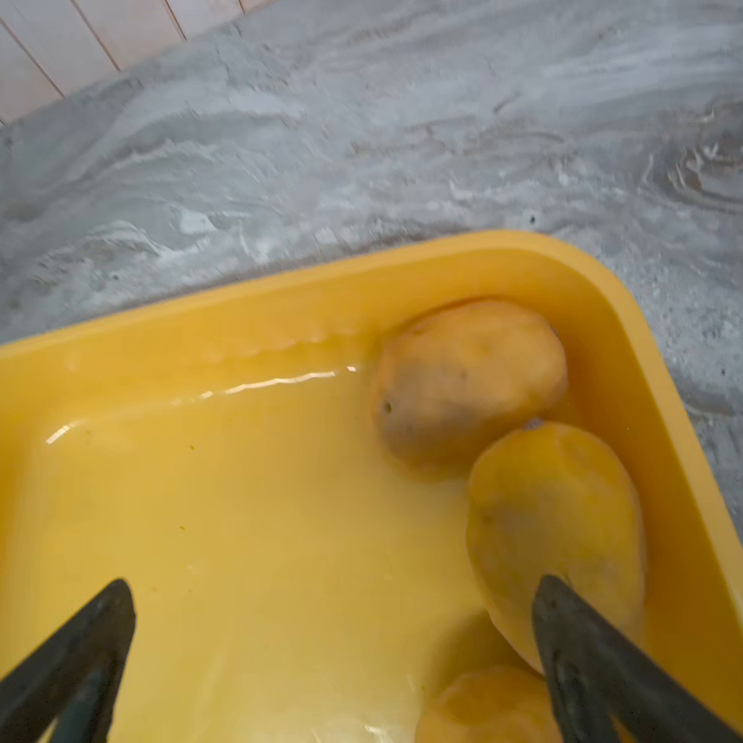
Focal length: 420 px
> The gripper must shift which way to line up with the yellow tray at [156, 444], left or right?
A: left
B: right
A
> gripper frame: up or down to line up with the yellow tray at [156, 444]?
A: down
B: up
A
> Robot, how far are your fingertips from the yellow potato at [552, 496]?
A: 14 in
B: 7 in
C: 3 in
C
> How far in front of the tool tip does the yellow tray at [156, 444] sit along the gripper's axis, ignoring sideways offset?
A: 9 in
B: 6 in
B
